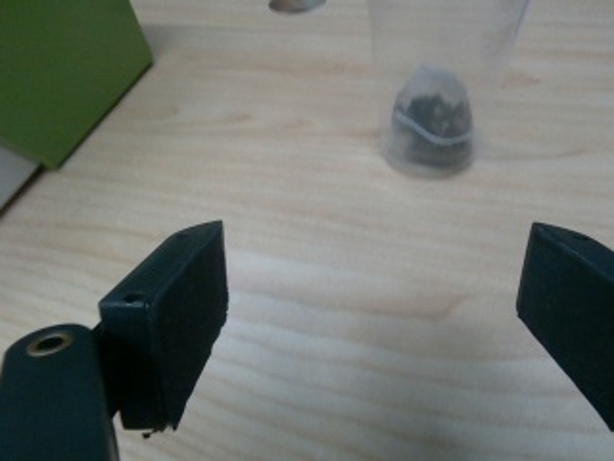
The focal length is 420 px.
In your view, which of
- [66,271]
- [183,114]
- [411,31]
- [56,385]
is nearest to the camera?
[56,385]

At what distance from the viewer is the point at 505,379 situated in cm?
13.8

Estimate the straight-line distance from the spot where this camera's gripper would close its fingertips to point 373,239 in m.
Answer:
0.072

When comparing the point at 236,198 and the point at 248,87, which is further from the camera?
the point at 248,87

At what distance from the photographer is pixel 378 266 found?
0.568 feet

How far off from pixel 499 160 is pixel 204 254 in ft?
0.560

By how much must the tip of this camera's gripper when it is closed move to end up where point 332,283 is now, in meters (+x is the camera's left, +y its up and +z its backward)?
(0.005, -0.015, -0.059)

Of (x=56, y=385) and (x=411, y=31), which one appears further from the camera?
(x=411, y=31)

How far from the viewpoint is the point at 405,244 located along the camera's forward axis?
178 millimetres

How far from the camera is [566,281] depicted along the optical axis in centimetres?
7.9

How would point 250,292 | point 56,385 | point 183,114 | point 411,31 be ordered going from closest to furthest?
point 56,385 → point 411,31 → point 250,292 → point 183,114

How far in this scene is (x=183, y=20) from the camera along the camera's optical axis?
1.177 feet

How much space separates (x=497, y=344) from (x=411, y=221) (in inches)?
2.52

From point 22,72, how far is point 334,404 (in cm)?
21.8

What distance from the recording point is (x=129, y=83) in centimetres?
28.9

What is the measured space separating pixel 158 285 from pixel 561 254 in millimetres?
76

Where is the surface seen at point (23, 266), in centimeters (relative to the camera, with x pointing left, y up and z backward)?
(13.1, -1.6, -20.0)

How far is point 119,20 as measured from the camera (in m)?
0.274

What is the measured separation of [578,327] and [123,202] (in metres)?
0.206

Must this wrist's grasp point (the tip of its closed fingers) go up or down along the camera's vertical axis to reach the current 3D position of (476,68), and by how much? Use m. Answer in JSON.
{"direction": "up", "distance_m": 0.066}

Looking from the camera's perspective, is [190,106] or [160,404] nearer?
[160,404]

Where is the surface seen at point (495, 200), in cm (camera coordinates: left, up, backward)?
(-8.7, 1.4, -18.7)

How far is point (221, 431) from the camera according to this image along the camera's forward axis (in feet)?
0.462

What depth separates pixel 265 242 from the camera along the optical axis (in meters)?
0.189

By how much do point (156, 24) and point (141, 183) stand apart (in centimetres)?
20.6

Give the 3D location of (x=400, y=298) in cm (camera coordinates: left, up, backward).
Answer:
(-3.7, -2.7, -16.2)

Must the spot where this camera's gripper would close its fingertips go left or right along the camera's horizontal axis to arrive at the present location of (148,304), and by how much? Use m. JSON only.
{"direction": "left", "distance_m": 0.040}
